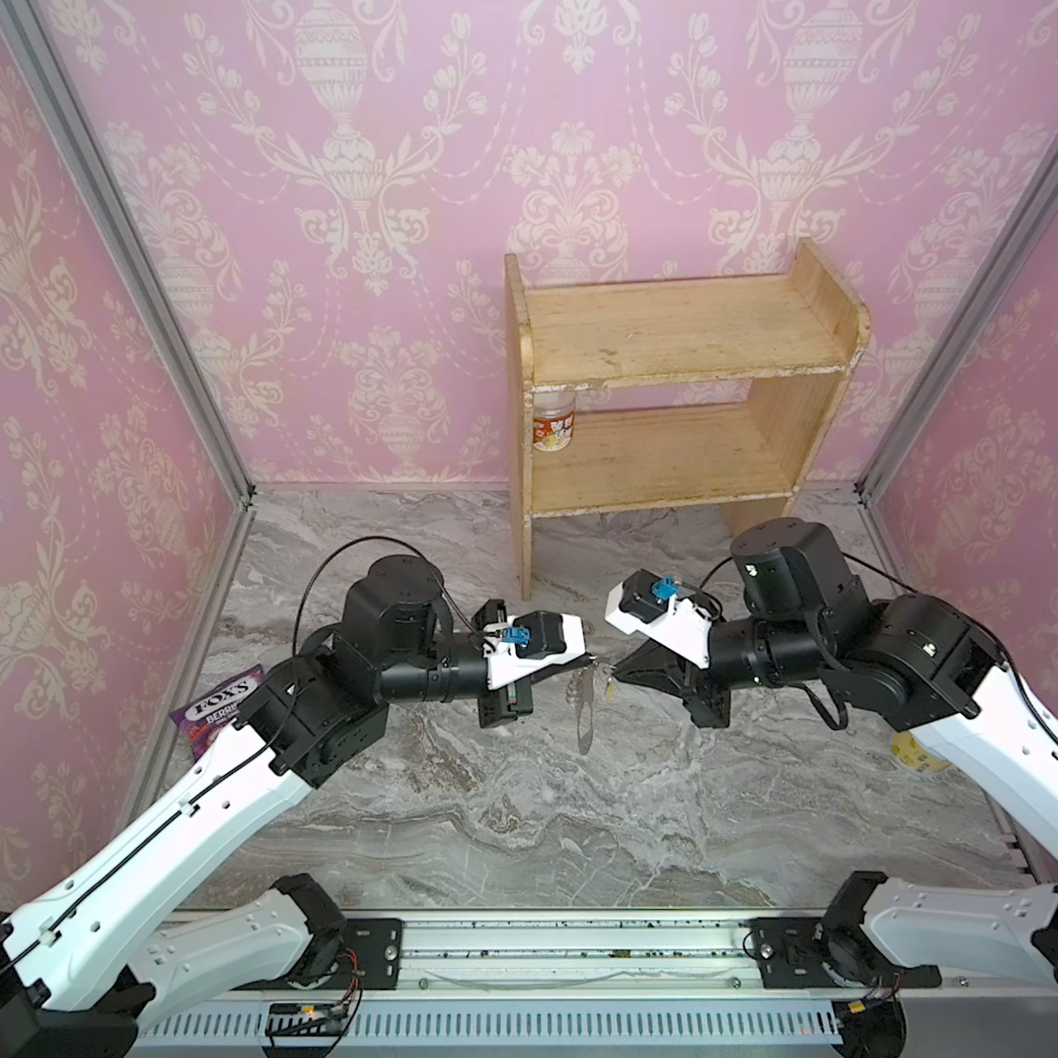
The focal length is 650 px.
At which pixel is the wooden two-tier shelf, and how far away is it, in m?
(745, 464), 0.971 m
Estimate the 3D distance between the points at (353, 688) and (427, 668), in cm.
5.8
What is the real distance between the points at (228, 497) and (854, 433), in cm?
116.8
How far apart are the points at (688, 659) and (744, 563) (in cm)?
9.5
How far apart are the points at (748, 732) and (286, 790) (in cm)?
67.9
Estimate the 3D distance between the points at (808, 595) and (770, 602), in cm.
2.8
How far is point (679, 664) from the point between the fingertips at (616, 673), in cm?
8.3
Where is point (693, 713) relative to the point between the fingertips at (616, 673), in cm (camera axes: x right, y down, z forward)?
5.6, 2.3, -6.3
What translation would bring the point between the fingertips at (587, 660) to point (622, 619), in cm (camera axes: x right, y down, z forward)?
2.0, -4.7, -8.0
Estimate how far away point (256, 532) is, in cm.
117.5
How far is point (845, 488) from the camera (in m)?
1.268
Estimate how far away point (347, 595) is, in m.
0.468
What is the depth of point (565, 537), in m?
1.167
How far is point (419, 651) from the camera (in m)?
0.501
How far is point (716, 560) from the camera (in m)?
1.130
